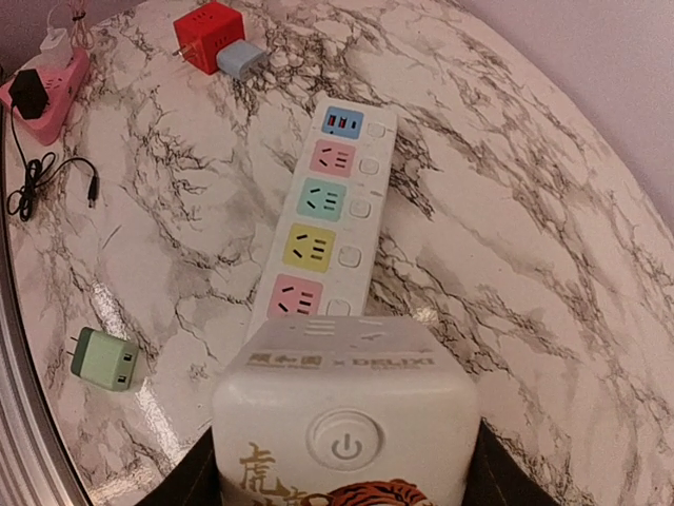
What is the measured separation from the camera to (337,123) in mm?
316

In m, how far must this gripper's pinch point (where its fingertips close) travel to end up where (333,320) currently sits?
0.035

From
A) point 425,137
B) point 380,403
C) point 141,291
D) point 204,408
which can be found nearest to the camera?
point 380,403

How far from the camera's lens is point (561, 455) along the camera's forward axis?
24.2cm

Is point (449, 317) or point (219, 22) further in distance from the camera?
point (219, 22)

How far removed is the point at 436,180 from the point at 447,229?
0.168 ft

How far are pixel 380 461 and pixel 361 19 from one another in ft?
1.692

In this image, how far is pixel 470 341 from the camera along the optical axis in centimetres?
28.0

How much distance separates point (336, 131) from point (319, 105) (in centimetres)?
3.5

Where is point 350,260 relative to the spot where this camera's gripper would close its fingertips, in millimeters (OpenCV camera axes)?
(15, -44, 174)

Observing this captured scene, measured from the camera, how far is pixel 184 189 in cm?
31.7

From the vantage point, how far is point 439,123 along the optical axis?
363mm

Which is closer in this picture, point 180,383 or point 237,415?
point 237,415

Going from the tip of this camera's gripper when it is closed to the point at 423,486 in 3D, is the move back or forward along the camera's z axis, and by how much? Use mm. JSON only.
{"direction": "back", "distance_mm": 29}

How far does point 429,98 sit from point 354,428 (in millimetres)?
390

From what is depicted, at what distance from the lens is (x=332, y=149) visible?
30.5cm

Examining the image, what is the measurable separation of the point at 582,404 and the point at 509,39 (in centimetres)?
50.9

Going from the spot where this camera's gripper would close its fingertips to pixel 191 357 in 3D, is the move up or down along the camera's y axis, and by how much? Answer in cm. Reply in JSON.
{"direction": "down", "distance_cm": 3.2}

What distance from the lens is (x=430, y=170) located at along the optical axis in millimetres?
339

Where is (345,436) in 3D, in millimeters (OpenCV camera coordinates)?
(3, 36, 64)

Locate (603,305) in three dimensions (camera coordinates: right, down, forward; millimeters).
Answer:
(282, 56, 296)

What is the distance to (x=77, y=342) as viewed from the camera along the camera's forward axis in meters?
0.234

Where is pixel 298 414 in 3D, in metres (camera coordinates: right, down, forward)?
(-0.006, 0.031, 0.065)

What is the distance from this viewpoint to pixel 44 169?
31.8 cm

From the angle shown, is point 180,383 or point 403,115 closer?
point 180,383

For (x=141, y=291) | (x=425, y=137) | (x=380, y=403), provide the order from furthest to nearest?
(x=425, y=137) > (x=141, y=291) > (x=380, y=403)

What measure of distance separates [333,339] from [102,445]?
26.8 centimetres
